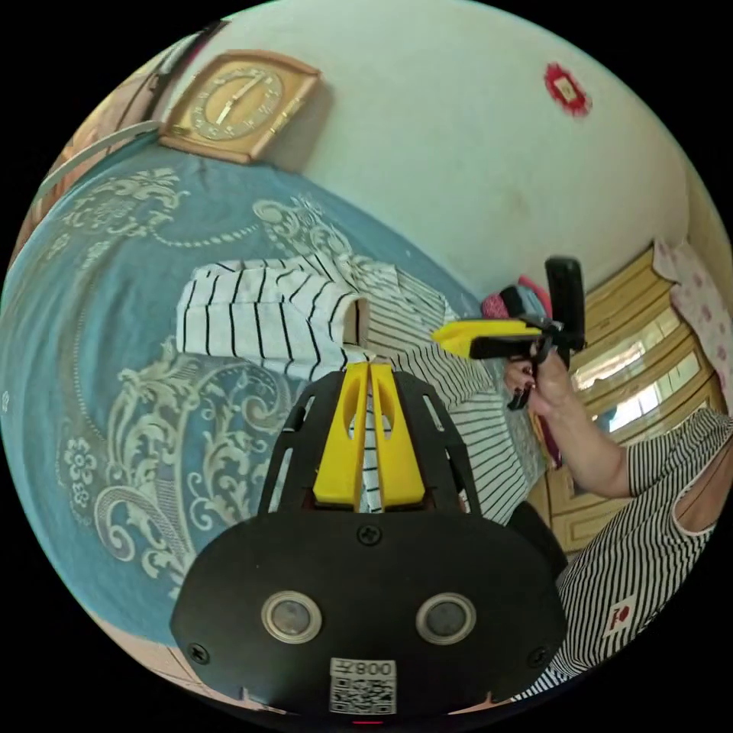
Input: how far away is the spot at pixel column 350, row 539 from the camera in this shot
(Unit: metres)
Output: Roughly 0.046 m.
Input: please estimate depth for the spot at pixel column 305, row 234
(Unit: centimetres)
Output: About 44.2 cm from the camera.
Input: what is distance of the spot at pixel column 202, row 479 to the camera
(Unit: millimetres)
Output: Somewhere near 160 mm.
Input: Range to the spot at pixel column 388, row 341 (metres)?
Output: Somewhere near 0.431 m.
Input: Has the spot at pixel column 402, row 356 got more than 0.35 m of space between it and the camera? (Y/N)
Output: Y
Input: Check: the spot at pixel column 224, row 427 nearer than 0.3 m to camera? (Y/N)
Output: Y
